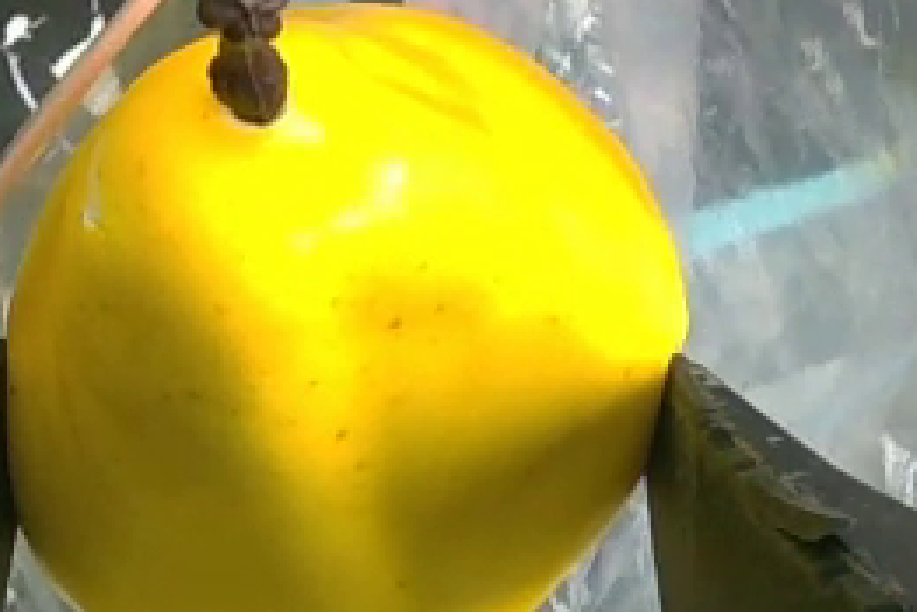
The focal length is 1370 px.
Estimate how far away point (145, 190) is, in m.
0.12
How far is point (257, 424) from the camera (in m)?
0.12
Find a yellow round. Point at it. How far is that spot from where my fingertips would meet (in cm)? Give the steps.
Where the fingertips would meet: pixel (341, 403), depth ≈ 14.9 cm
Yellow round: pixel (341, 351), depth ≈ 12.2 cm
Ahead = object depth - fingertip depth = 12.2 - 14.9 = -2.7 cm
Right of the fingertips ≈ 0.0 cm
Down from the fingertips ≈ -0.8 cm
Straight-line distance = sqrt(ahead^2 + right^2 + down^2) = sqrt((-2.7)^2 + 0.0^2 + (-0.8)^2) = 2.8 cm
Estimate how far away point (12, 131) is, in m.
0.29
